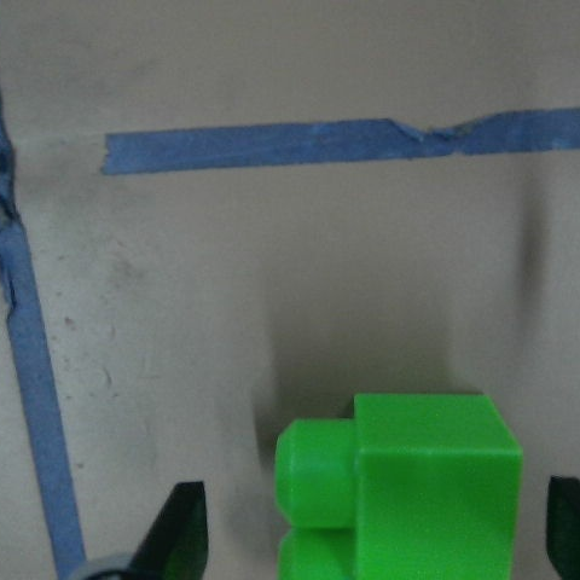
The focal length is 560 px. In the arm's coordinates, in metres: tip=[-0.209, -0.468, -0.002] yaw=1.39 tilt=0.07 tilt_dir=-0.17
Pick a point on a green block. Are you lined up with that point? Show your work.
Green block: at (398, 492)
Where the gripper would land: (373, 492)
Error right in the picture ≈ 0.003 m
Error up in the picture ≈ 0.017 m
Picture right, in the arm's axes = (cos(yaw), sin(yaw)) = (cos(1.39), sin(1.39)) = (0.180, 0.984)
Picture up, in the arm's axes = (-sin(yaw), cos(yaw)) = (-0.984, 0.180)
Move = error right * picture right + error up * picture up = 0.003 * (0.180, 0.984) + 0.017 * (-0.984, 0.180) = (-0.016, 0.006) m
Goal = tip + move = (-0.209, -0.468) + (-0.016, 0.006) = (-0.225, -0.462) m
Length of the move = sqrt((-0.016)^2 + 0.006^2) = 0.017 m
Lined up (within 0.02 m)? 0.017 < 0.02, so yes
